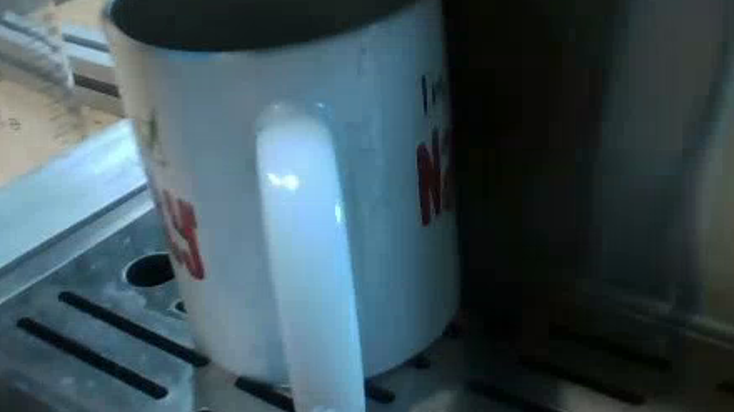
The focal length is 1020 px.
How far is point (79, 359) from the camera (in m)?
0.293
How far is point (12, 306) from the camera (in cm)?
31.8
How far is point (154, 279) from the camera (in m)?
0.329
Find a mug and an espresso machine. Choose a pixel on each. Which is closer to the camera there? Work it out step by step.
Mug: at (282, 72), depth ≈ 21.4 cm
Espresso machine: at (674, 122), depth ≈ 24.4 cm
Compare the depths: 21.4 < 24.4
Answer: mug
